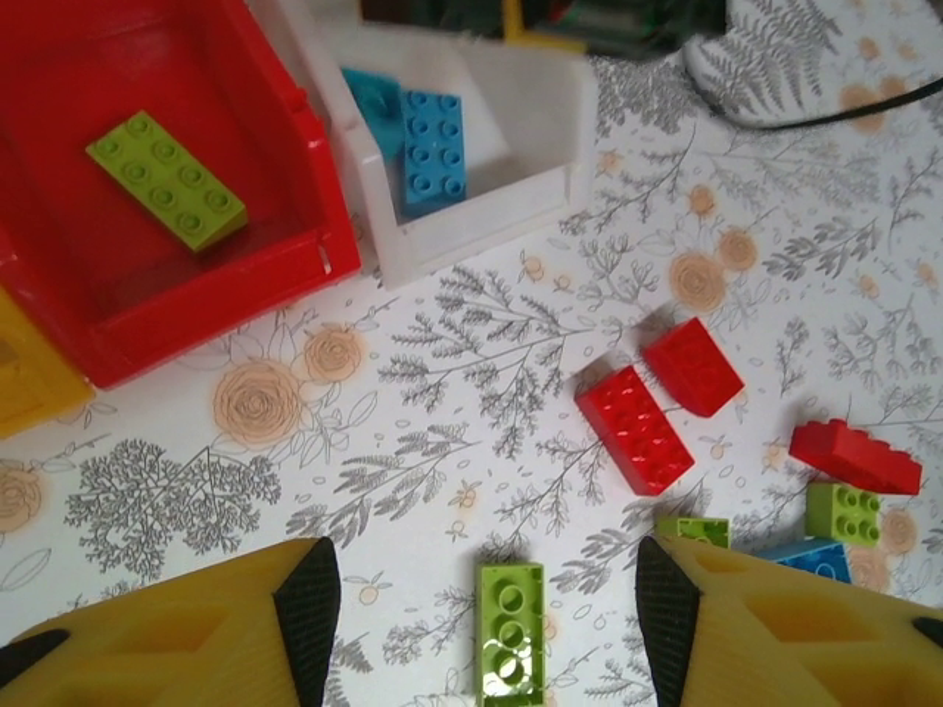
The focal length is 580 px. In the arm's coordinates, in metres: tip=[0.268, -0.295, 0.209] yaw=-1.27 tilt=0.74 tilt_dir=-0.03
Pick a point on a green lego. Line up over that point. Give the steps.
Green lego: at (512, 673)
Spot straight below the gripper: (369, 521)
Error right in the image ≈ 0.067 m
Error up in the image ≈ -0.071 m
Image right, in the arm's axes = (cos(yaw), sin(yaw)) = (cos(-1.27), sin(-1.27)) = (0.296, -0.955)
Image up, in the arm's axes = (-sin(yaw), cos(yaw)) = (0.955, 0.296)
Move = error right × image right + error up × image up = 0.067 × (0.296, -0.955) + (-0.071) × (0.955, 0.296) = (-0.048, -0.085) m
Goal = tip + move = (0.268, -0.295) + (-0.048, -0.085) = (0.220, -0.380) m
Length of the move = √((-0.048)² + (-0.085)²) = 0.098 m
Lined up before the move (within 0.02 m)? 0.098 ≥ 0.02, so no
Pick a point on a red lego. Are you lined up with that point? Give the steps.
Red lego: at (637, 433)
Spot straight below the gripper: (369, 521)
Error right in the image ≈ 0.134 m
Error up in the image ≈ 0.041 m
Image right, in the arm's axes = (cos(yaw), sin(yaw)) = (cos(-1.27), sin(-1.27)) = (0.296, -0.955)
Image up, in the arm's axes = (-sin(yaw), cos(yaw)) = (0.955, 0.296)
Move = error right × image right + error up × image up = 0.134 × (0.296, -0.955) + 0.041 × (0.955, 0.296) = (0.079, -0.116) m
Goal = tip + move = (0.268, -0.295) + (0.079, -0.116) = (0.347, -0.411) m
Length of the move = √(0.079² + (-0.116)²) = 0.140 m
Lined up (within 0.02 m)? 0.140 ≥ 0.02, so no
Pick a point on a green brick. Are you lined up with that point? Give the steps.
Green brick: at (139, 153)
Spot straight below the gripper: (369, 521)
Error right in the image ≈ -0.111 m
Error up in the image ≈ 0.162 m
Image right, in the arm's axes = (cos(yaw), sin(yaw)) = (cos(-1.27), sin(-1.27)) = (0.296, -0.955)
Image up, in the arm's axes = (-sin(yaw), cos(yaw)) = (0.955, 0.296)
Move = error right × image right + error up × image up = -0.111 × (0.296, -0.955) + 0.162 × (0.955, 0.296) = (0.122, 0.154) m
Goal = tip + move = (0.268, -0.295) + (0.122, 0.154) = (0.390, -0.141) m
Length of the move = √(0.122² + 0.154²) = 0.196 m
Lined up (within 0.02 m)? 0.196 ≥ 0.02, so no
